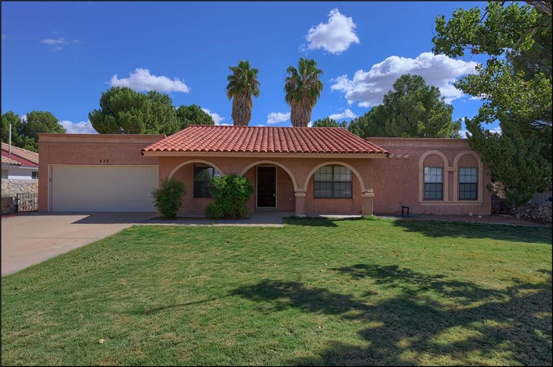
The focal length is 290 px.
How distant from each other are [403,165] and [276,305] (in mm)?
12393

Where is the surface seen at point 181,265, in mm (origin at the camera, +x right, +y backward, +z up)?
(-1938, -5992, -1684)

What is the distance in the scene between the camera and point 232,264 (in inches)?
241

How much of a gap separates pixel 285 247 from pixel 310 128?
1112cm

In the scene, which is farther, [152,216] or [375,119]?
[375,119]

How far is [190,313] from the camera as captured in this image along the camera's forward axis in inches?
152

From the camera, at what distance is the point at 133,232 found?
9.23m

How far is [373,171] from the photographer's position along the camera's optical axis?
47.5 ft

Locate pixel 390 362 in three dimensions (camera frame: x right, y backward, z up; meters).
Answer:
(1.12, -2.90, -1.78)

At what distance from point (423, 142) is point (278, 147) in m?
7.35

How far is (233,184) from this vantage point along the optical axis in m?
11.8

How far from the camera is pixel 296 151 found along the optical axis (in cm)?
1249

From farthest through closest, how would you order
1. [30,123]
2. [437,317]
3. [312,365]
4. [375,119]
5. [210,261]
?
[30,123] → [375,119] → [210,261] → [437,317] → [312,365]

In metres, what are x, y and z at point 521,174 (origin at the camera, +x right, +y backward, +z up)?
(10.55, -12.62, 0.38)

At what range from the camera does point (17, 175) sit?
896 inches

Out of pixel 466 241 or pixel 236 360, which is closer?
pixel 236 360

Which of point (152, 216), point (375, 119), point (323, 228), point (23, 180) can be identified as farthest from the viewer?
point (375, 119)

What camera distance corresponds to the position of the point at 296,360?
291cm

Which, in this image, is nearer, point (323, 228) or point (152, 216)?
point (323, 228)

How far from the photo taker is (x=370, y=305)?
13.8ft

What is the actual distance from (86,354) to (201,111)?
112ft

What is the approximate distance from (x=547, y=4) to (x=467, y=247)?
5.95 metres

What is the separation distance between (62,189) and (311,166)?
12.4m
